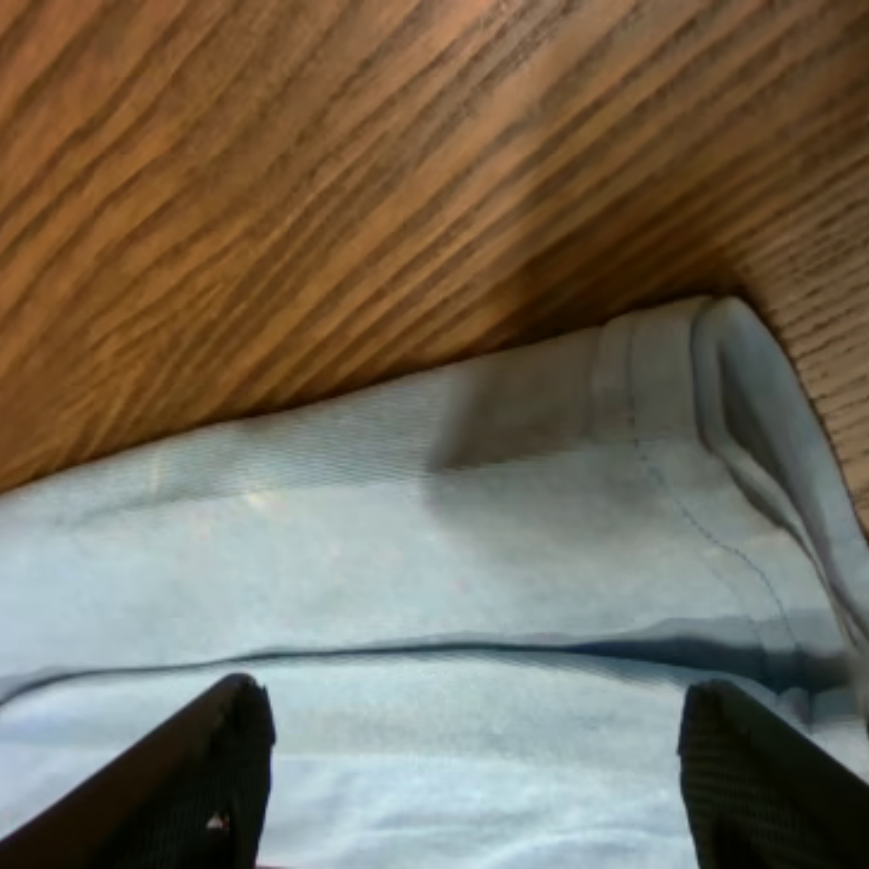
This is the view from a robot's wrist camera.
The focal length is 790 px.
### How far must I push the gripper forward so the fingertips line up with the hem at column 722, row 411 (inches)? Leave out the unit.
1.7

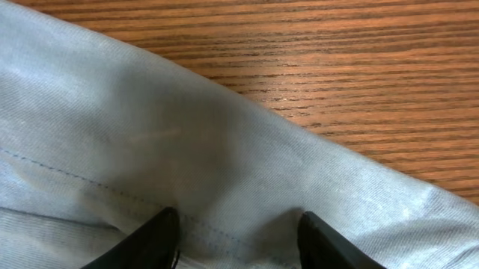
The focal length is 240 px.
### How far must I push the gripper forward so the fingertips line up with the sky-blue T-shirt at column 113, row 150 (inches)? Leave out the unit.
0.5

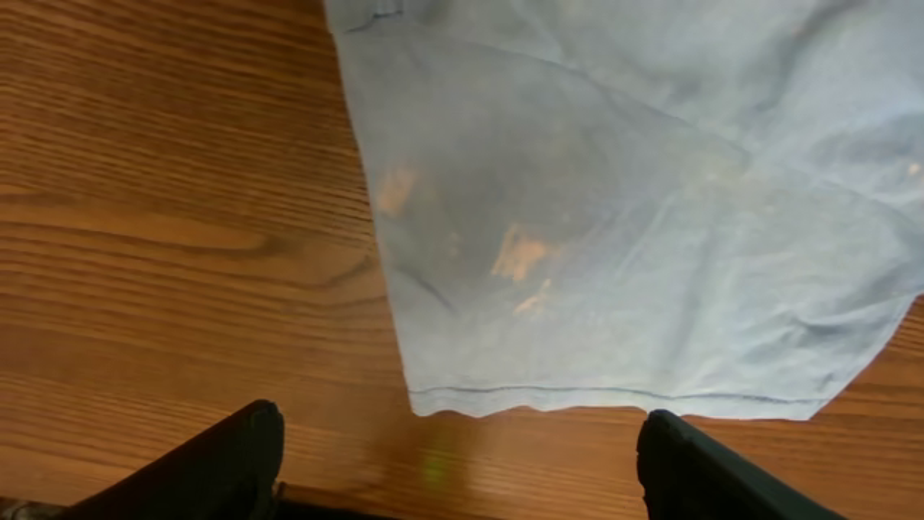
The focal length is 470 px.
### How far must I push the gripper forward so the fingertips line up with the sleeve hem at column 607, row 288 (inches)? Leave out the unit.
3.7

